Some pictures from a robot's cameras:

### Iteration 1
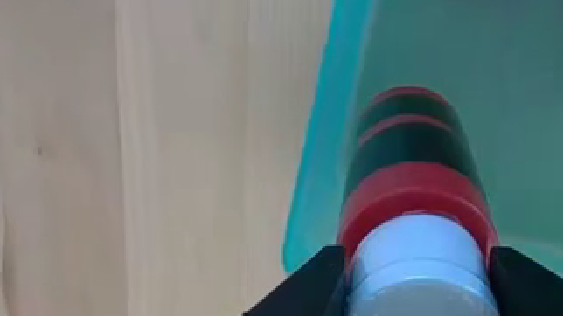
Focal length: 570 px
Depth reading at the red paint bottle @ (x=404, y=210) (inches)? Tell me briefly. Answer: 4.3 in from the camera.
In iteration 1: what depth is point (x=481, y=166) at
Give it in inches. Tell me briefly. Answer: It's roughly 7.9 in from the lens.
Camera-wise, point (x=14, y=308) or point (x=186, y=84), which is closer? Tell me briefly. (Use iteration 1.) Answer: Point (x=186, y=84) is closer to the camera.

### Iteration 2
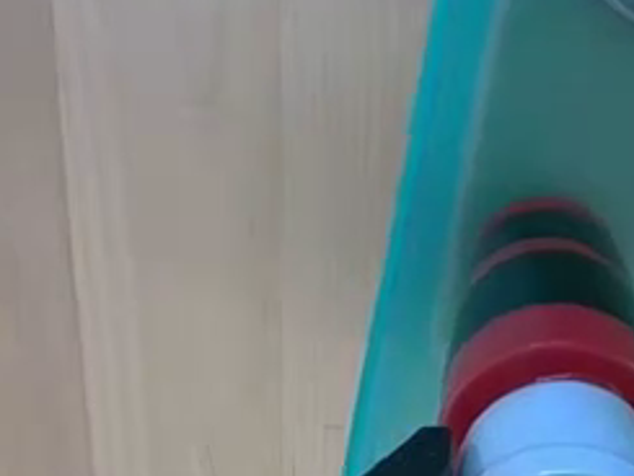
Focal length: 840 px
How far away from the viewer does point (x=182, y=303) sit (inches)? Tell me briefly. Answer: Roughly 7.8 in.

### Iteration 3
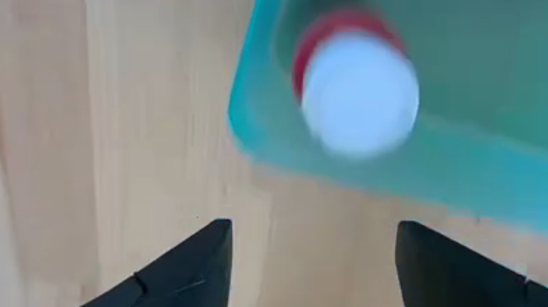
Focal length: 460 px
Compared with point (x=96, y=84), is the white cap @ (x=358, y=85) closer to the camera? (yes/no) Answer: Yes.
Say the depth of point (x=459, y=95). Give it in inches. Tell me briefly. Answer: Roughly 8.2 in.
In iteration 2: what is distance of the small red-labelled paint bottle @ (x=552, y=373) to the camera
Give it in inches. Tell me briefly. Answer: 4.2 in, roughly.

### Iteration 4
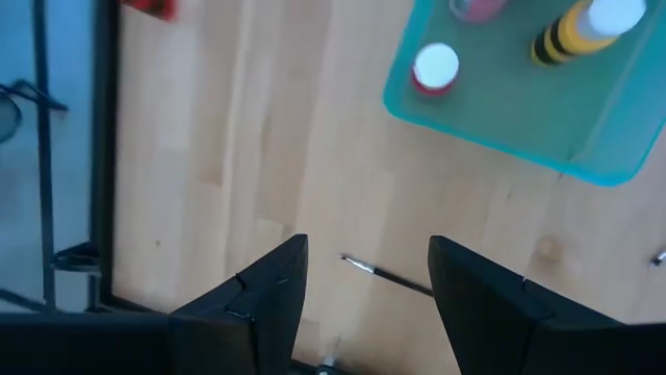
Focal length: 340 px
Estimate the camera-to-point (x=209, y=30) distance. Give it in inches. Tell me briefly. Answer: Approximately 13.9 in.
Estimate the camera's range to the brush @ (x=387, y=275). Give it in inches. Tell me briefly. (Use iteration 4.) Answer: 14.0 in from the camera.
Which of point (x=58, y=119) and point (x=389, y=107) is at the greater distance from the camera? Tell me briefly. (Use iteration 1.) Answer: That's point (x=58, y=119).
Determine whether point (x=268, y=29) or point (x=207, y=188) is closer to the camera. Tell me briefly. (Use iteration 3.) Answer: Point (x=268, y=29) is in front.
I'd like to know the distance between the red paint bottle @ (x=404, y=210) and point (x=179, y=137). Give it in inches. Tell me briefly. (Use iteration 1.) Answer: Around 5.0 in.
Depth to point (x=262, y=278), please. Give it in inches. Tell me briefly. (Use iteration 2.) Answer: 7.6 in.
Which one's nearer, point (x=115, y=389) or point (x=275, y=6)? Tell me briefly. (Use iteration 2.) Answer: Point (x=275, y=6) sits closer.
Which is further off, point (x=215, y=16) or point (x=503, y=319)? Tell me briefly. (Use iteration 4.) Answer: My answer is point (x=215, y=16).
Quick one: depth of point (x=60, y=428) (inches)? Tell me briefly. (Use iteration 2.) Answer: Somewhere near 8.4 in.
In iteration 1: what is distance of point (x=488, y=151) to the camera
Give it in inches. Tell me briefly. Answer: About 7.8 in.
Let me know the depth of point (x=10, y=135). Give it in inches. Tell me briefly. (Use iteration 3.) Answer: Roughly 9.0 in.
